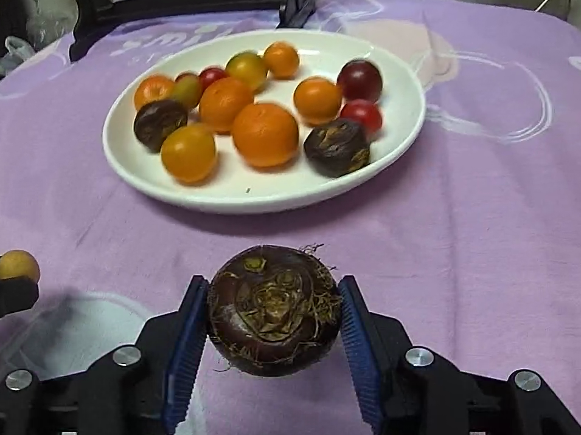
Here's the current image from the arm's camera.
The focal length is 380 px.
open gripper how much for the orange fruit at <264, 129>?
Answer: 45 millimetres
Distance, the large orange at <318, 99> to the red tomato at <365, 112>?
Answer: 36 millimetres
